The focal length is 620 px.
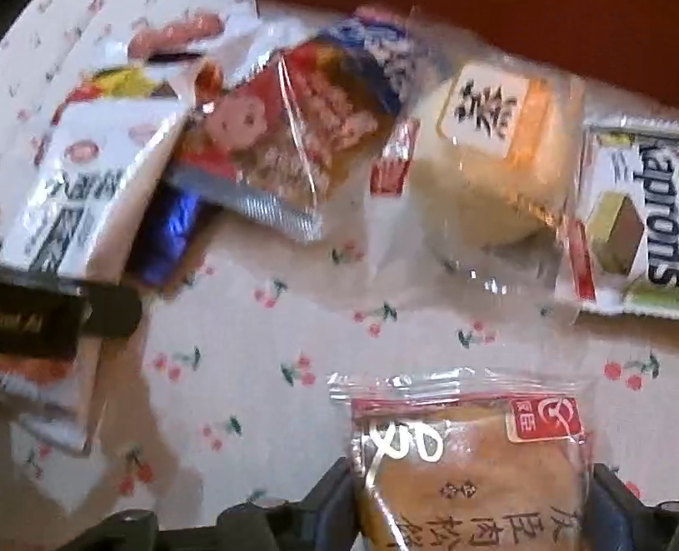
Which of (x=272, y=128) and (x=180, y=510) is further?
(x=272, y=128)

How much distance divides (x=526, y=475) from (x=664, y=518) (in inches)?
1.65

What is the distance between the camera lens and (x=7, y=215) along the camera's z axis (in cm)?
28.8

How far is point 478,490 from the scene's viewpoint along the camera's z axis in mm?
124

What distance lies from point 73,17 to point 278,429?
13.52 inches

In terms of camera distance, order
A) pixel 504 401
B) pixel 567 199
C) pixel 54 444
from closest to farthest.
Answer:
pixel 504 401 → pixel 567 199 → pixel 54 444

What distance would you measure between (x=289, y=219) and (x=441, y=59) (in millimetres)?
95

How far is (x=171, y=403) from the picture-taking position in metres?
0.212

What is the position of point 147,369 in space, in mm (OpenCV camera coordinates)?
(-72, 33, 221)

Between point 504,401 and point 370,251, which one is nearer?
point 504,401

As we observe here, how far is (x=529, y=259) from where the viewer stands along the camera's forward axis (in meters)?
0.194

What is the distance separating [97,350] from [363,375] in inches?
3.98

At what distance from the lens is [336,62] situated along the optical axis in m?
0.236

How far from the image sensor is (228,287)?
0.234 m

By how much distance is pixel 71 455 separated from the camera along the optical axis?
20.9 cm

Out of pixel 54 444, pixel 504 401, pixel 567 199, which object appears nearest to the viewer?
pixel 504 401

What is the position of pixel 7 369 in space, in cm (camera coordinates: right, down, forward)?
(-12.7, 3.1, 20.8)

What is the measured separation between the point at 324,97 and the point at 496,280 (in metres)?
0.098

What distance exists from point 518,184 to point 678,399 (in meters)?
0.087

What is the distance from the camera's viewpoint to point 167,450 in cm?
20.3

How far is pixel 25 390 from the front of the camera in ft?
0.681

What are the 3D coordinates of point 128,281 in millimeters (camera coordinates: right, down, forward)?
(-86, 1, 244)
